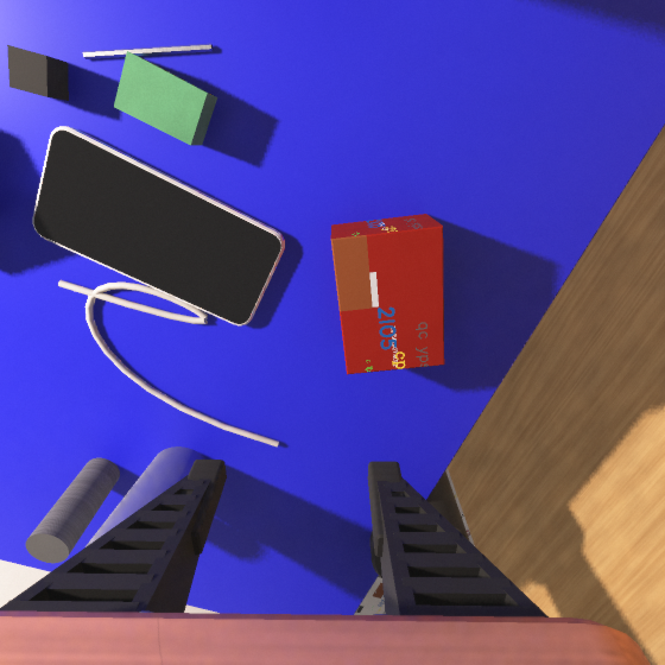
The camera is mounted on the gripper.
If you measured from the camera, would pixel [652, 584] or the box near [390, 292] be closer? box near [390, 292]
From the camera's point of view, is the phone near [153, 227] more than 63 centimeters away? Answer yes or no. no
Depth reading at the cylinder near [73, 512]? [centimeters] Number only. 30.3
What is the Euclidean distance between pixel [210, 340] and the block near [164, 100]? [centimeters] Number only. 15.4
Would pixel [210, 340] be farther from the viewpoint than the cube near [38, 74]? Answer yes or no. yes
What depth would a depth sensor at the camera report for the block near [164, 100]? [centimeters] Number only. 22.5
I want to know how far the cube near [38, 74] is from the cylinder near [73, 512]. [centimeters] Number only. 28.2
